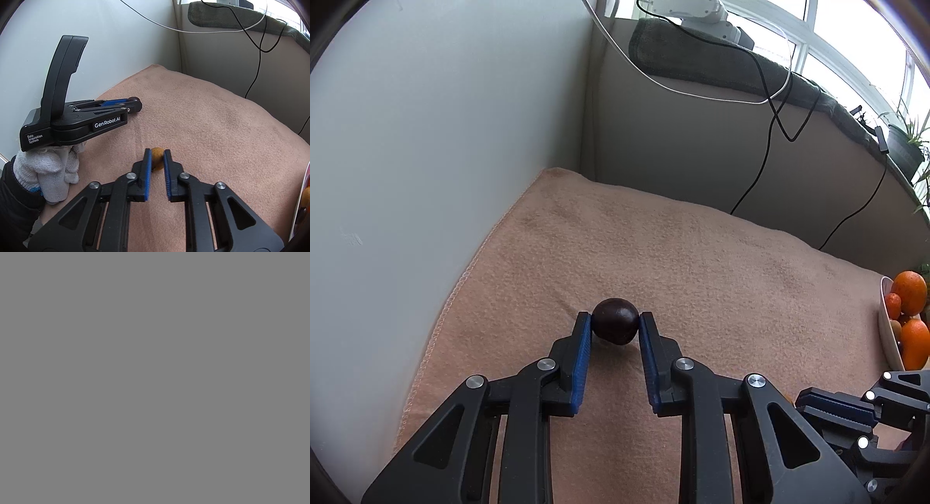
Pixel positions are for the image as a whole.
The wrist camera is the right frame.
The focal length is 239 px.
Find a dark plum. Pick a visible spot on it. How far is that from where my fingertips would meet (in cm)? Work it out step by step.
Where the fingertips would meet: pixel (615, 320), depth ≈ 13.1 cm
Dark plum: pixel (615, 320), depth ≈ 11.4 cm
Forward = object depth − fingertip depth = 11.4 − 13.1 = -1.7 cm
Right of the fingertips ≈ 0.0 cm
Down from the fingertips ≈ -0.4 cm
Distance = √(forward² + right² + down²) = √((-1.7)² + 0.0² + (-0.4)²) = 1.7 cm
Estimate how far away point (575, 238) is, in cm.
17.1
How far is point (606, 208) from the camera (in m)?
0.199
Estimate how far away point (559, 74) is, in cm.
18.1
